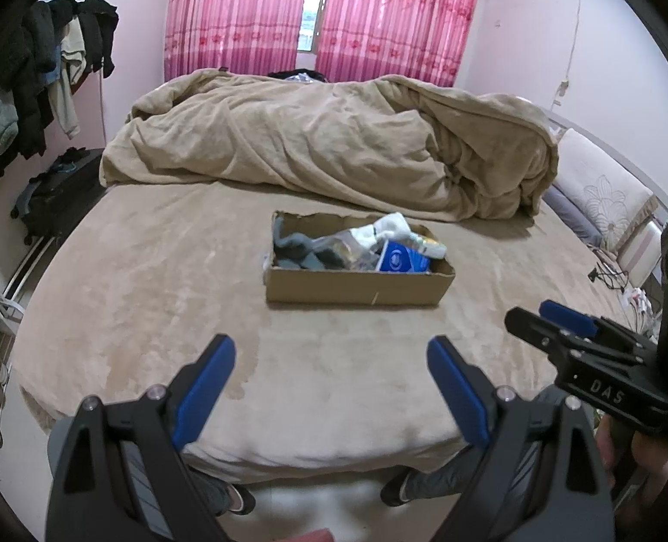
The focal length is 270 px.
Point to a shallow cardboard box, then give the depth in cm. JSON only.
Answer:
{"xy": [357, 287], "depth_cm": 32.8}

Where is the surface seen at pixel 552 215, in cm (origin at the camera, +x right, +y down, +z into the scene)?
(105.0, -26.4, 92.9)

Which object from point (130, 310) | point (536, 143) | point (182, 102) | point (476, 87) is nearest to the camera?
point (130, 310)

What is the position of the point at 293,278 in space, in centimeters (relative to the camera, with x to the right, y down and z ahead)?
(-4.7, 0.9, 30.6)

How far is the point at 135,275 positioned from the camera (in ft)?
1.040

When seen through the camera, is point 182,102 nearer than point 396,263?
No

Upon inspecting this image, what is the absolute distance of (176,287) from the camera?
0.321m

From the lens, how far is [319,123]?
500mm

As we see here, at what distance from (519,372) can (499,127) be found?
1.546ft

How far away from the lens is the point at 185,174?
0.520 m

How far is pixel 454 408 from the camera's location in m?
0.084

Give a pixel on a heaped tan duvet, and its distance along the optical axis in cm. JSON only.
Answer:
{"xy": [331, 149], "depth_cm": 49.6}

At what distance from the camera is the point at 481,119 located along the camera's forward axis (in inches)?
16.66

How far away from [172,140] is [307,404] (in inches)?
23.14

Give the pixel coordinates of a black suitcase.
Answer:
(50, 196)

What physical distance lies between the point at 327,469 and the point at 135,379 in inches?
10.01

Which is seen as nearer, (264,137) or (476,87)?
(264,137)

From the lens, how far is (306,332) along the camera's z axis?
32.1cm

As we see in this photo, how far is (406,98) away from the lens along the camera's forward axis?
0.556 metres

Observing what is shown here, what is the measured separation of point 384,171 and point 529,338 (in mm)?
449
